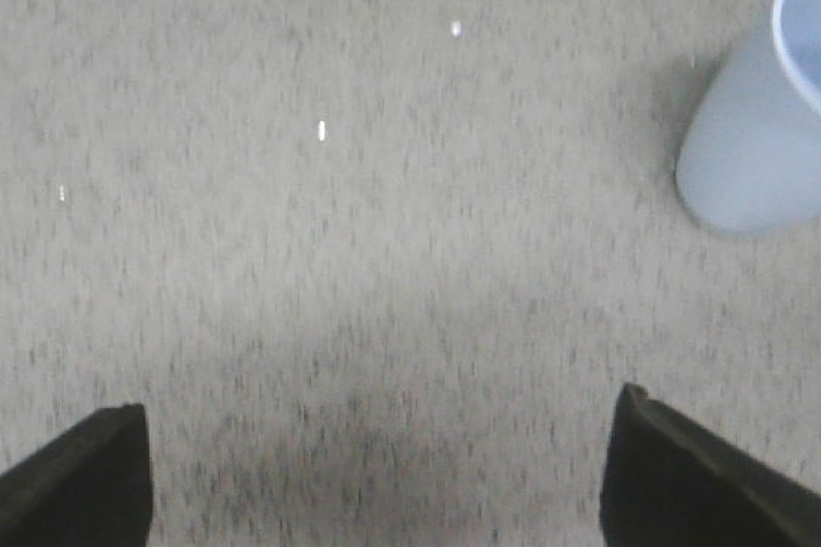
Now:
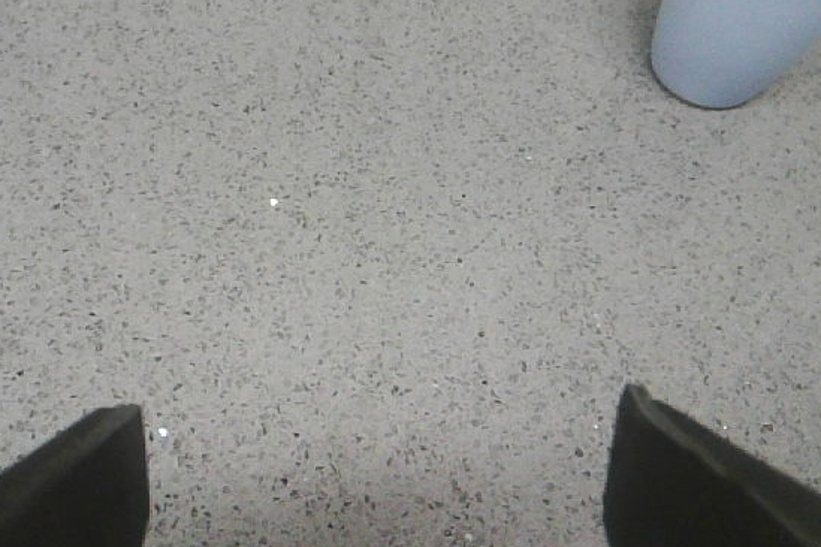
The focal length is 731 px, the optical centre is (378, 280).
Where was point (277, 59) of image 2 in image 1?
[267, 216]
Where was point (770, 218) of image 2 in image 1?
[804, 379]
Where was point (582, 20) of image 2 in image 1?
[599, 131]
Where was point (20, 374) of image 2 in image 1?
out of view
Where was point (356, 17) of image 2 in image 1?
[350, 152]
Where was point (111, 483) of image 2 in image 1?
on the gripper
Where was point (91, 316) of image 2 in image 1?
out of view
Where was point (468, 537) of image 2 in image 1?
out of view
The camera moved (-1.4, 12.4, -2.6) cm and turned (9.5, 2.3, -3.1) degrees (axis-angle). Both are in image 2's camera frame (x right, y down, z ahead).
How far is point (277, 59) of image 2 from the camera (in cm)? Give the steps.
In image 1: (267, 216)
Lens distortion: small
Without the rotation = (267, 216) rotated by (-9.5, -2.3, 3.1) degrees = (237, 331)
Shift in y = 331 - 59 = 272 px
Pixels from centre = 331 - 280 = 51 px
Depth = (focal length · move down - pixels from centre · move ahead) / shift = (731 · 12.4 - 51 · (-2.6)) / 272 = (9064.4 - (-132.6)) / 272 = 9197 / 272 = 33.8 cm
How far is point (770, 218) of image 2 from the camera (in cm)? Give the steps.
In image 1: (804, 379)
Lens distortion: small
Without the rotation = (804, 379) rotated by (-9.5, -2.3, 3.1) degrees = (772, 526)
Shift in y = 526 - 218 = 308 px
Pixels from centre = 526 - 280 = 246 px
Depth = (focal length · move down - pixels from centre · move ahead) / shift = (731 · 12.4 - 246 · (-2.6)) / 308 = (9064.4 - (-639.6)) / 308 = 9704 / 308 = 31.5 cm
